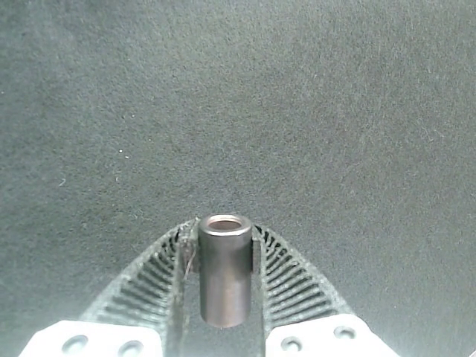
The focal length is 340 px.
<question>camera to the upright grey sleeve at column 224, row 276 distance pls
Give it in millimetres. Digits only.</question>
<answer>121</answer>
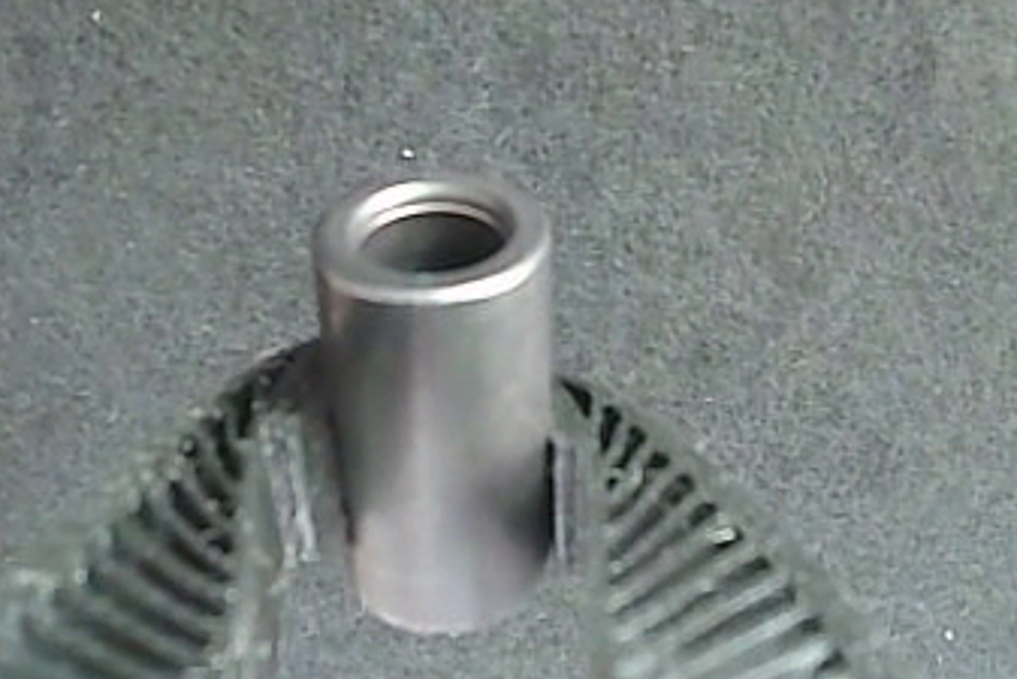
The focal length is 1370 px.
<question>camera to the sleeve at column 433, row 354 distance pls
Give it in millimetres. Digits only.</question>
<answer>106</answer>
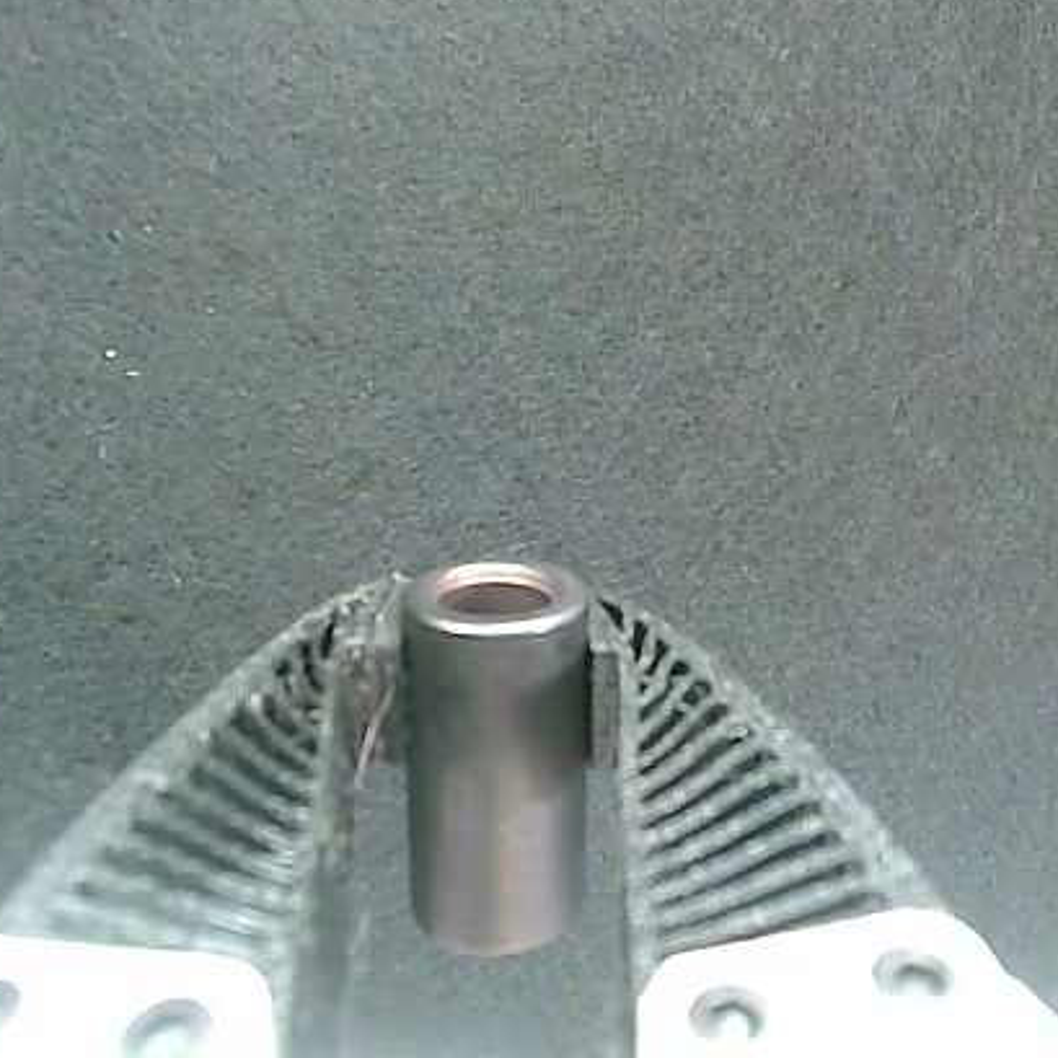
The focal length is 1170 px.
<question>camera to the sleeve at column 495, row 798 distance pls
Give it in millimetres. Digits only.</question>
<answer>122</answer>
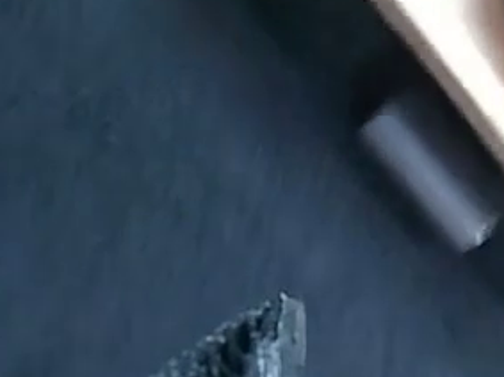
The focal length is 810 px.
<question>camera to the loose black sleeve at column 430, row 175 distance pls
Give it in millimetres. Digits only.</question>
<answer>178</answer>
